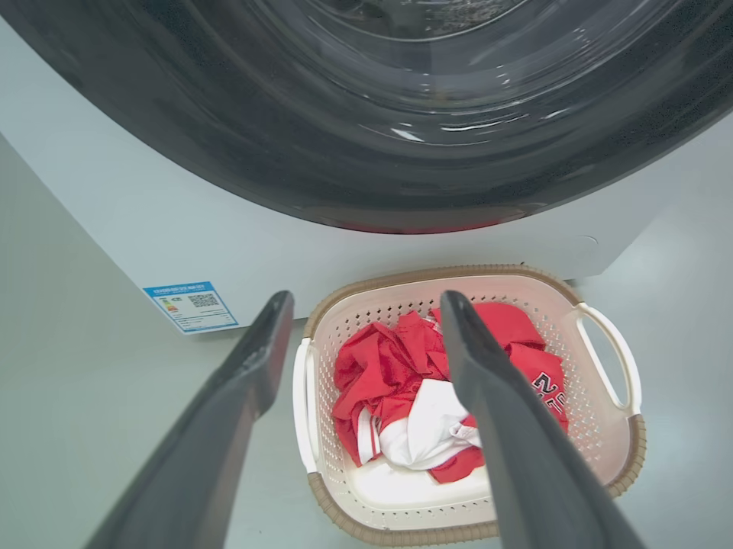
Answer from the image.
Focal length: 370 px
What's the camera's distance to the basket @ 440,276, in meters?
0.398

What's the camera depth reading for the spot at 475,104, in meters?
0.270

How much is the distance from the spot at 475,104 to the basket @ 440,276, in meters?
0.178

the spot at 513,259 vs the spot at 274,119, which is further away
spot at 513,259

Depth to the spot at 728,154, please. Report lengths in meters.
0.813

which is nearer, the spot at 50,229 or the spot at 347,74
spot at 347,74

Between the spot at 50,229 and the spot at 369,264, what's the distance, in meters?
0.579

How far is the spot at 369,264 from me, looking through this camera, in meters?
0.411

